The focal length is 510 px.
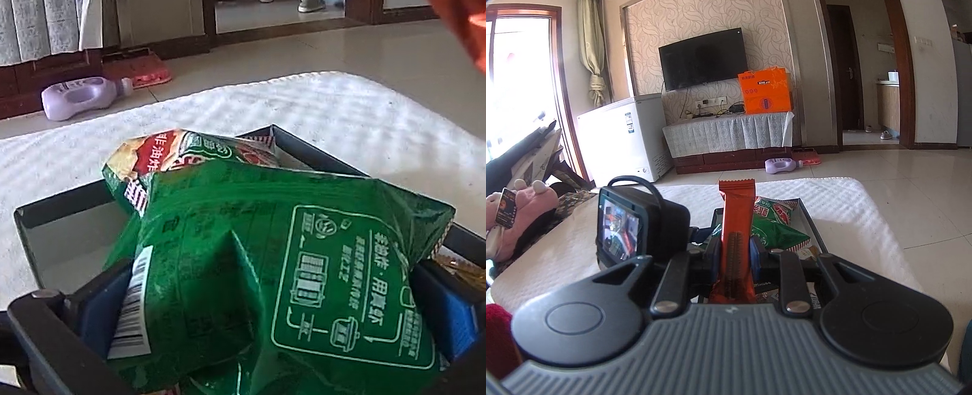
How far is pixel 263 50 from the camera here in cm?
231.9

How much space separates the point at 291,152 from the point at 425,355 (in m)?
0.218

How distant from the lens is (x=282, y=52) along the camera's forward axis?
2.313 m

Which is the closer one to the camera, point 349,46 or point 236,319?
point 236,319

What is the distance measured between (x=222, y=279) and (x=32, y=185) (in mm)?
297

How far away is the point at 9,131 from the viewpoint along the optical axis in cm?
164.2

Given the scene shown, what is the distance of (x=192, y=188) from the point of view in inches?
5.57

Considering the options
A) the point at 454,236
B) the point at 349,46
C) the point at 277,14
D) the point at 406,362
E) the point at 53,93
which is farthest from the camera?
the point at 277,14

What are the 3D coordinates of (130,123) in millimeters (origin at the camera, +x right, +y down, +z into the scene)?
(-104, -67, 456)

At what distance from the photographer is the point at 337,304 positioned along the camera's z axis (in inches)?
4.30

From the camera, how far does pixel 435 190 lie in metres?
0.323

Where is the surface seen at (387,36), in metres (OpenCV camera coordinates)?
(0.750, -0.833, 2.481)

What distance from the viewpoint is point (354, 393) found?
106mm

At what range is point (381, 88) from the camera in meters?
0.483

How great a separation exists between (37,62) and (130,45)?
0.573 m

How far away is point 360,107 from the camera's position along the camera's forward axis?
448mm

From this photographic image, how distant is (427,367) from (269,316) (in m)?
0.038

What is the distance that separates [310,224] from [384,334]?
3.1 centimetres

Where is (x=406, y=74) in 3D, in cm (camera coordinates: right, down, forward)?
(67.3, -50.1, 197.9)

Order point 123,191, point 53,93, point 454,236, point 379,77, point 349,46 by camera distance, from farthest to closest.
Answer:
point 349,46, point 379,77, point 53,93, point 123,191, point 454,236

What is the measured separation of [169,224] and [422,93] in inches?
72.40

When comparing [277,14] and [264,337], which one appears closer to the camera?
[264,337]

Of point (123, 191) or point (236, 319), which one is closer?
point (236, 319)
